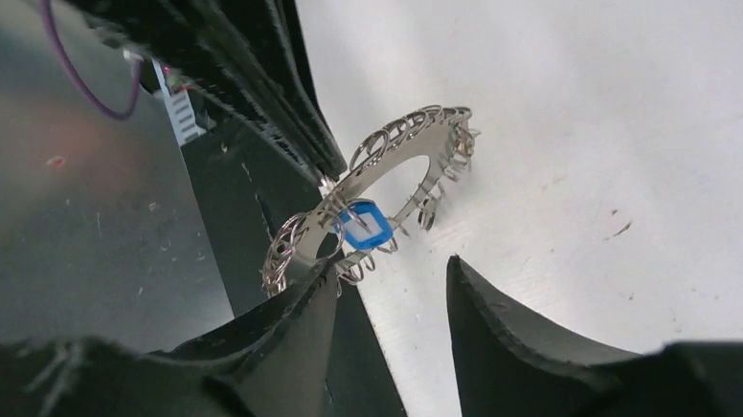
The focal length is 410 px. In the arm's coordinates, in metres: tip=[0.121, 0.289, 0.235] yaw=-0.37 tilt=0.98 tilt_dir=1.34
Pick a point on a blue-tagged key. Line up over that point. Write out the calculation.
Blue-tagged key: at (369, 231)
Where the gripper would land: (446, 259)
Offset right in the picture: about -0.019 m
Offset up in the picture: about 0.015 m
Picture right, in the arm's axes = (cos(yaw), sin(yaw)) = (cos(-0.37), sin(-0.37)) = (0.932, -0.362)
Picture up, in the arm's axes = (-sin(yaw), cos(yaw)) = (0.362, 0.932)
Move = offset right * picture right + offset up * picture up = -0.019 * (0.932, -0.362) + 0.015 * (0.362, 0.932) = (-0.012, 0.021) m
Goal = tip + move = (0.121, 0.289) + (-0.012, 0.021) = (0.109, 0.310) m
Distance to move = sqrt((-0.012)^2 + 0.021^2) = 0.024 m
Lined up before moving (within 0.02 m)? 0.024 >= 0.02, so no
